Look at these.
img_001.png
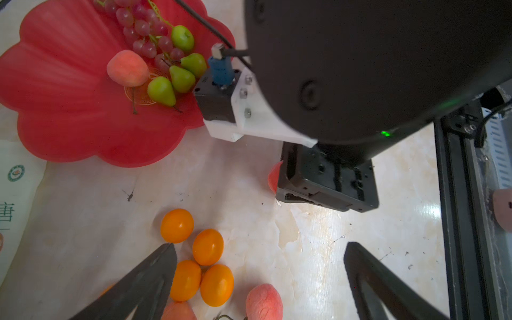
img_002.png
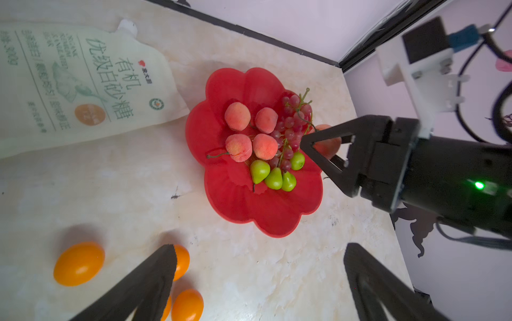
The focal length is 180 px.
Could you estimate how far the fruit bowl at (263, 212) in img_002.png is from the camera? 26.5 cm
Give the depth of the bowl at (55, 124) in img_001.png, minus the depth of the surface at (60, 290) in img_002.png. 2.9 cm
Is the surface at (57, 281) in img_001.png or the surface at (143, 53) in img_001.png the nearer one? The surface at (57, 281) in img_001.png
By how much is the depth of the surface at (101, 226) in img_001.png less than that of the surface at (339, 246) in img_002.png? 17.8 cm
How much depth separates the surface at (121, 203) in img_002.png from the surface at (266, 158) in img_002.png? 9.2 cm
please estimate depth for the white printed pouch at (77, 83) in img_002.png 20.3 cm
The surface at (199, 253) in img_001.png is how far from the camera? 18.0 cm
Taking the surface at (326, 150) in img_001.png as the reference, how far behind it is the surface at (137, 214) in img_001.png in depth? 7.9 cm
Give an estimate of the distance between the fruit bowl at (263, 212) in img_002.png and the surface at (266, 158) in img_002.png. 7.8 cm
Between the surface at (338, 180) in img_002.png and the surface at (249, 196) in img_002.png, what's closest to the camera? The surface at (338, 180) in img_002.png
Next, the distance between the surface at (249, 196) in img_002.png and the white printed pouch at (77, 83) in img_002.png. 24.7 cm
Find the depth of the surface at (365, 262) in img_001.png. 7.7 cm
